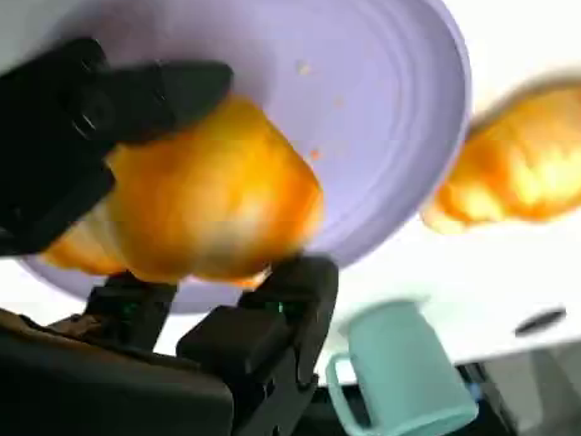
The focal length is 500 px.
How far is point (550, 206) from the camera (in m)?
0.25
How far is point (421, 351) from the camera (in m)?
0.37
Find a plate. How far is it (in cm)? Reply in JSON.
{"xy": [369, 72], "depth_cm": 19.6}
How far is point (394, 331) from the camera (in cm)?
38.6
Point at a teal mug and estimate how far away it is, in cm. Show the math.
Location: (401, 382)
Opposite edges: (336, 413), (444, 349)
Size in the image = sqrt((444 - 336)^2 + (413 - 349)^2) = 126 px
Physical size: about 9.6 cm
Distance = focal length * physical size / size in the image = 500 * 9.6 / 126 = 38.1 cm
